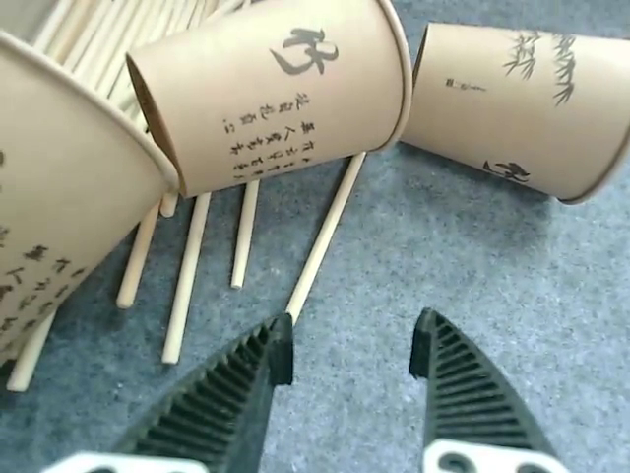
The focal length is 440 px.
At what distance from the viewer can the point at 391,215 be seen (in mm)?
201

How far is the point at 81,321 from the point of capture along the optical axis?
163 millimetres

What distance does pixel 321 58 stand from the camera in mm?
150

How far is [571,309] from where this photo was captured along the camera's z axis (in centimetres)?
20.0

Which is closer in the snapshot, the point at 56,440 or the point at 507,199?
the point at 56,440

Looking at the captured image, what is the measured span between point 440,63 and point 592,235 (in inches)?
4.51

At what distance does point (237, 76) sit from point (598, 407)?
7.53 inches

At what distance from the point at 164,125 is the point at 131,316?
0.072 meters

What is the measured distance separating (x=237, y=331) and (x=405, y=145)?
120 millimetres

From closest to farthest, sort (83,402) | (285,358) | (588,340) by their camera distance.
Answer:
1. (285,358)
2. (83,402)
3. (588,340)

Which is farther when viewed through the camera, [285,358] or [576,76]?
[576,76]

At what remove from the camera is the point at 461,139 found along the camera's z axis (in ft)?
0.648

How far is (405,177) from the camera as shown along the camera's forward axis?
210 millimetres

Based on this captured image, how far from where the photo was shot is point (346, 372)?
170 millimetres

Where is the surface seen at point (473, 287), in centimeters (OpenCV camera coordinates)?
(6.4, 2.2, 19.5)

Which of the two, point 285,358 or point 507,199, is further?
point 507,199

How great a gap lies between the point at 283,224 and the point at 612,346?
15.4 cm

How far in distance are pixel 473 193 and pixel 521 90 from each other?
2.08 inches

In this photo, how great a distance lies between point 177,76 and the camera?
0.472ft

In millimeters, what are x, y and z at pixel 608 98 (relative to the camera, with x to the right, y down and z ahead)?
(110, -54, 174)

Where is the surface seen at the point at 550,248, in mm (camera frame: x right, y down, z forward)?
(105, 6, 211)

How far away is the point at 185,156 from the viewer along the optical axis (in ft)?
0.492

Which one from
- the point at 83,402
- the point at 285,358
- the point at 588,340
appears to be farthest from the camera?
the point at 588,340
